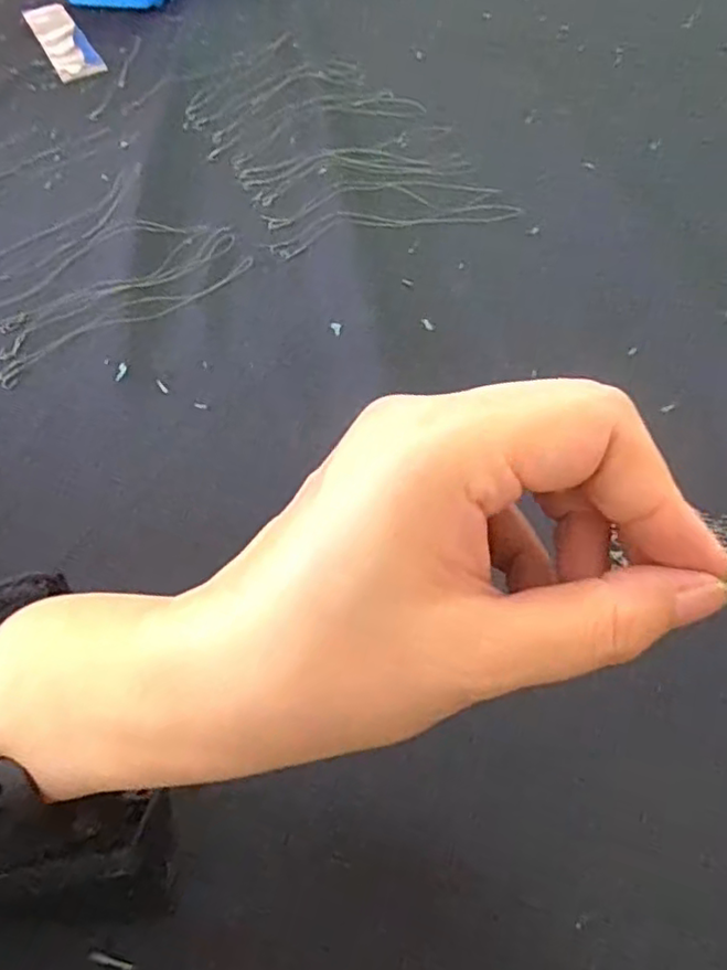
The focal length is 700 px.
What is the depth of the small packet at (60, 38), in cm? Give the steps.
Endpoints: (42, 5), (85, 79)
Real size: about 8.2 cm
Size in pixels = sqrt((85 - 42)^2 + (79 - 5)^2) = 86 px
Depth = focal length * real size / size in pixels = 700 * 8.2 / 86 = 66.7 cm
